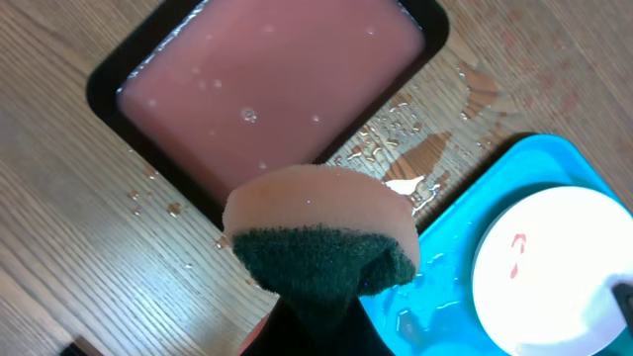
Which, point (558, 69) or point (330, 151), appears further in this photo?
point (558, 69)

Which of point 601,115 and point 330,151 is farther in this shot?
point 601,115

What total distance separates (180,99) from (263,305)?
0.216m

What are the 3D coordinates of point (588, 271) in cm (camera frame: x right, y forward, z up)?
(29.0, 34.0, -9.9)

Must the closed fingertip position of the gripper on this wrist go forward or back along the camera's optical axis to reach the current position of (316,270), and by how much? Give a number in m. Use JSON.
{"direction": "back", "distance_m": 0.025}

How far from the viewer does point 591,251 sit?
0.337 m

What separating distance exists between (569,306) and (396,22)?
35.1 cm

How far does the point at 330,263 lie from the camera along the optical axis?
2.79 inches

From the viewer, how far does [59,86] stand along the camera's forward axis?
291 mm

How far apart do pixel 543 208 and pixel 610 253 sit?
9.0 centimetres

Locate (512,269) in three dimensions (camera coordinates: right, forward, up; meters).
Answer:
(0.207, 0.337, -0.096)

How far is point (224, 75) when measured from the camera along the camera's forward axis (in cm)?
29.5

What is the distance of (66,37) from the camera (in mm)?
288

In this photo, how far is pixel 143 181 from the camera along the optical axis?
0.305 meters

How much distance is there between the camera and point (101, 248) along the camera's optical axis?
1.007ft

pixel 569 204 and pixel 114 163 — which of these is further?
pixel 569 204

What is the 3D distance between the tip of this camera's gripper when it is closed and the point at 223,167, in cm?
23.0

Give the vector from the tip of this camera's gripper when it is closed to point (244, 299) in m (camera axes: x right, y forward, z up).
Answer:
(-0.072, 0.228, -0.087)

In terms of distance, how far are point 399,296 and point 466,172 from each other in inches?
5.73

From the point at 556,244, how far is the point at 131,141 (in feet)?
1.405

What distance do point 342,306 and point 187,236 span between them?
0.911ft

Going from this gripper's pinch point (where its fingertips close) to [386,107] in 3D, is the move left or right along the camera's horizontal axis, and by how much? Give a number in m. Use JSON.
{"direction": "right", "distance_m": 0.068}

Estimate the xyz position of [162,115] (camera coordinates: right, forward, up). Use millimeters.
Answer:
(-142, 294, 59)

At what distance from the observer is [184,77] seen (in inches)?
11.52

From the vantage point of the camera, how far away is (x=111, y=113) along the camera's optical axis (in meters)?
0.277
